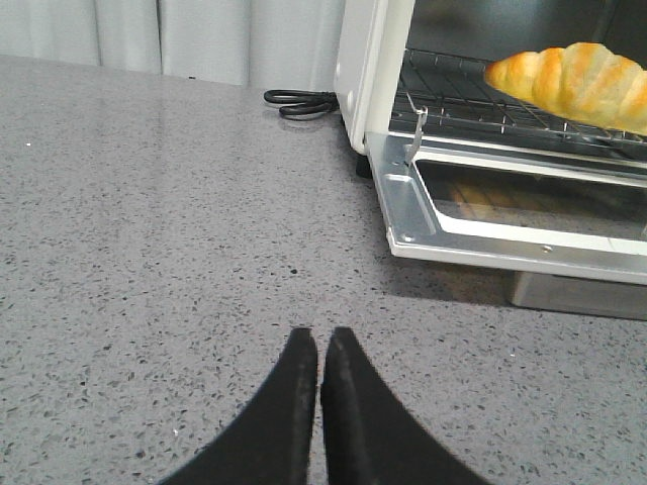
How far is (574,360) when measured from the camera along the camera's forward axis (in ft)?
0.787

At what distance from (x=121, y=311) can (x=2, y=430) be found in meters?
0.068

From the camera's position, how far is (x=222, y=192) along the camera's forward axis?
35.1 cm

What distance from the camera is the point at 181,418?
18.1cm

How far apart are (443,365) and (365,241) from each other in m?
0.107

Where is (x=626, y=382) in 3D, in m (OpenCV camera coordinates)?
(0.139, 0.074, 0.231)

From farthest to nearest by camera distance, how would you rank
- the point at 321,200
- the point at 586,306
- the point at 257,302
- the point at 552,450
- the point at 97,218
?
the point at 321,200 → the point at 97,218 → the point at 586,306 → the point at 257,302 → the point at 552,450

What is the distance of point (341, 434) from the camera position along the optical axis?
78mm

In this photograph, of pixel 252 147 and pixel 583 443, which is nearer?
pixel 583 443

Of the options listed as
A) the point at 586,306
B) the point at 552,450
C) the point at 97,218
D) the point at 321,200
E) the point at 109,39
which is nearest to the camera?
the point at 552,450

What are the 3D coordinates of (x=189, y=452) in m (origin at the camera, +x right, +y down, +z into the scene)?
(-0.046, 0.078, 0.170)

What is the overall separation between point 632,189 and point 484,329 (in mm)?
218

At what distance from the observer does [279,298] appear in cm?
25.1

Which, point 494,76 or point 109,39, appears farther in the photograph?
point 109,39

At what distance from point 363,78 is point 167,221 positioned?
0.173 m

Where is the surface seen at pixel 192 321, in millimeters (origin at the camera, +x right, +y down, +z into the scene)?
(-60, 45, 227)

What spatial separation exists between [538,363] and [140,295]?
0.190 metres

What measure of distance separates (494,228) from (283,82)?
17.29 inches

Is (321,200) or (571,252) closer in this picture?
(571,252)

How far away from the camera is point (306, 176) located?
0.397 metres

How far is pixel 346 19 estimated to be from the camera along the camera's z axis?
48.7 cm

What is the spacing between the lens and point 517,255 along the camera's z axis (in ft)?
0.819

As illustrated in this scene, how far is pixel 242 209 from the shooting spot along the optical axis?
33.2 centimetres
